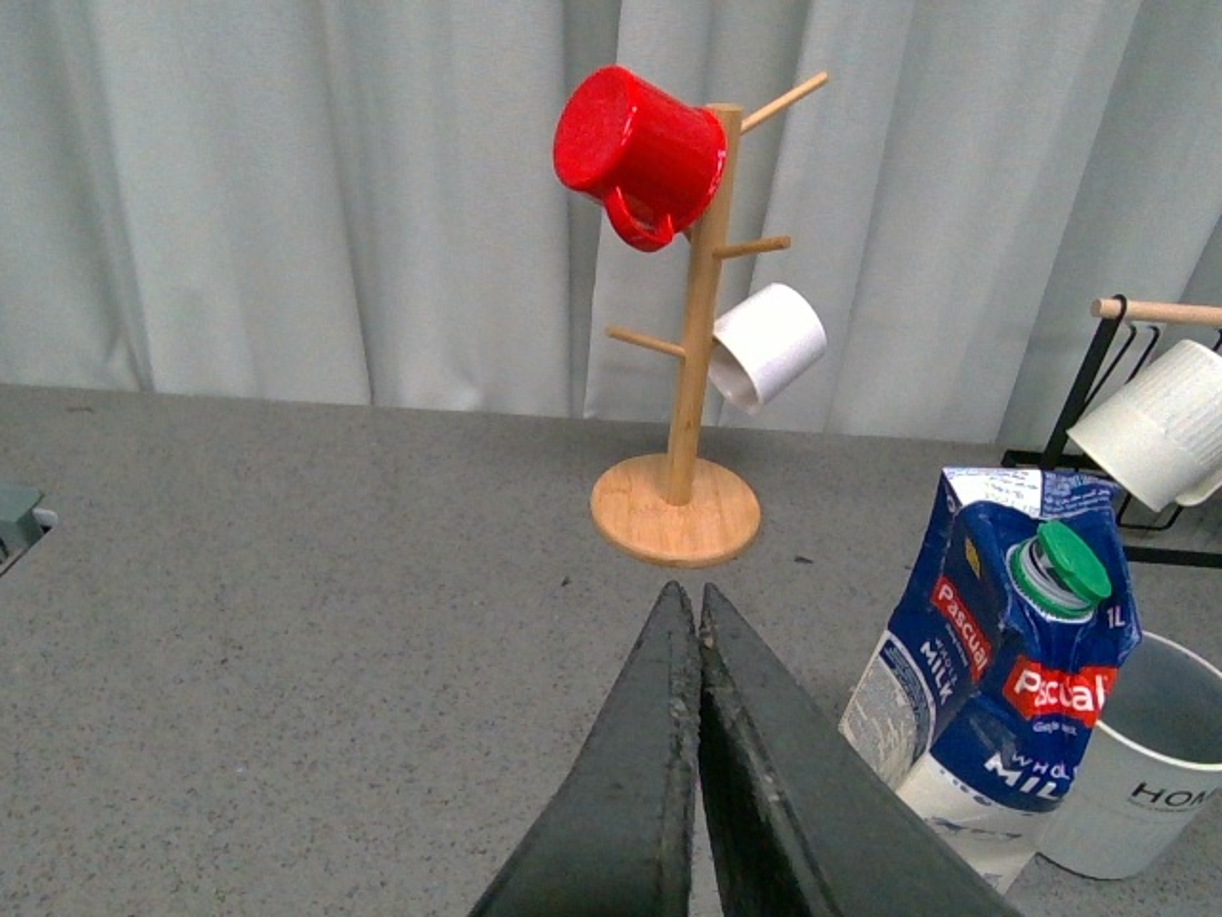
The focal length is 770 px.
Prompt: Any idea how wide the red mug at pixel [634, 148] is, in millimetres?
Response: Around 91 mm, I'd say.

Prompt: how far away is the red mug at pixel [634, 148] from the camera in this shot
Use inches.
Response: Close to 15 in.

